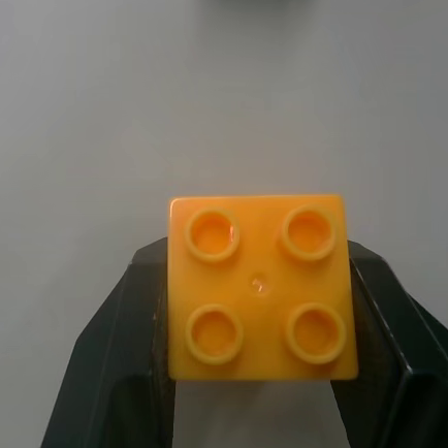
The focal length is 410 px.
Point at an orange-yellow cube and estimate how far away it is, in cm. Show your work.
Position in the image: (261, 289)
Edge pixels: (260, 196), (263, 379)
Size in the image = sqrt((263 - 260)**2 + (379 - 196)**2) = 183 px
True size ~ 3.3 cm
Depth = focal length * true size / size in the image = 410 * 3.3 / 183 = 7.4 cm
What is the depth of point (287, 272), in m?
0.074
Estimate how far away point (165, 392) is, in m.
0.068
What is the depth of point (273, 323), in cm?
7.2
